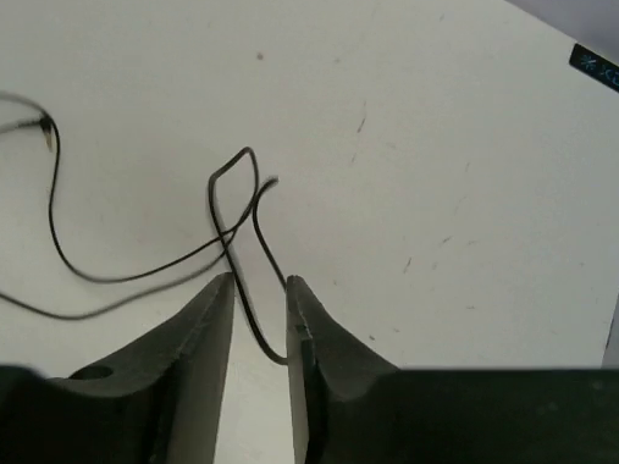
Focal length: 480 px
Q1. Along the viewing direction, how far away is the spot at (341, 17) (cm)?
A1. 47.0

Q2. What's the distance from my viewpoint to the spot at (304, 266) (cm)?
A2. 38.7

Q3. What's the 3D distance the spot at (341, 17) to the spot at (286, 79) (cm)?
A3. 9.5

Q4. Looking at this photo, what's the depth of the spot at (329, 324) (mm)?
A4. 105

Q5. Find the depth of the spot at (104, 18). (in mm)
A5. 415

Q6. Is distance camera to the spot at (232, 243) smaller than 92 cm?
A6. yes

